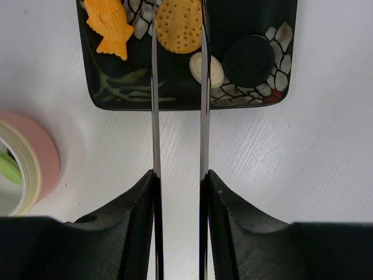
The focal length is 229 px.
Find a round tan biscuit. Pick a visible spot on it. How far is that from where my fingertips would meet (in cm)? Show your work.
Where the fingertips would meet: at (180, 173), depth ≈ 14.9 cm
Round tan biscuit: at (178, 24), depth ≈ 19.6 cm
Ahead = object depth - fingertip depth = 19.6 - 14.9 = 4.7 cm
Right of the fingertips ≈ -0.4 cm
Down from the fingertips ≈ -12.1 cm
Total distance = √(ahead² + right² + down²) = √(4.7² + (-0.4)² + (-12.1)²) = 13.0 cm
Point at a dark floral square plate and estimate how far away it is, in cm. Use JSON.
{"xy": [244, 87], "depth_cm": 21.9}
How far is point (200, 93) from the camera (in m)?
0.22
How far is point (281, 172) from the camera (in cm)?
25.5
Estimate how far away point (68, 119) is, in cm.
25.6
